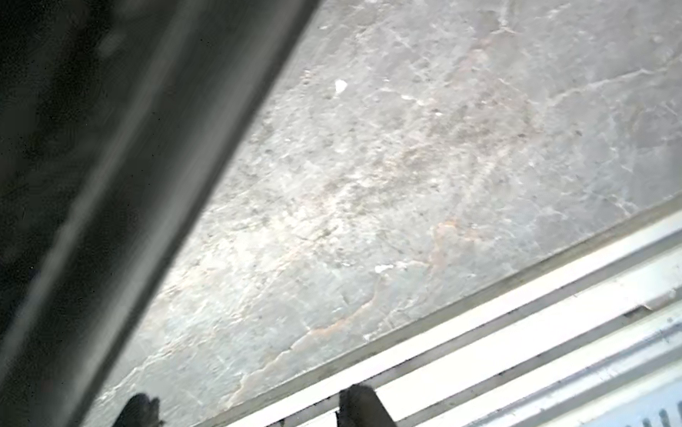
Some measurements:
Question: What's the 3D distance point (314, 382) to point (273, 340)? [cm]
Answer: About 3.2 cm.

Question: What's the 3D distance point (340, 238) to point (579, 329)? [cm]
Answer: About 14.3 cm.

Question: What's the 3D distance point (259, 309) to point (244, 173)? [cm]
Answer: About 6.8 cm.

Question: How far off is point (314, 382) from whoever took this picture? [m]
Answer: About 0.290 m.

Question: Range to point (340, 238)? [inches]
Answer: About 10.6 in.

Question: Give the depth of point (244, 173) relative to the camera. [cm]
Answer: About 24.7 cm.

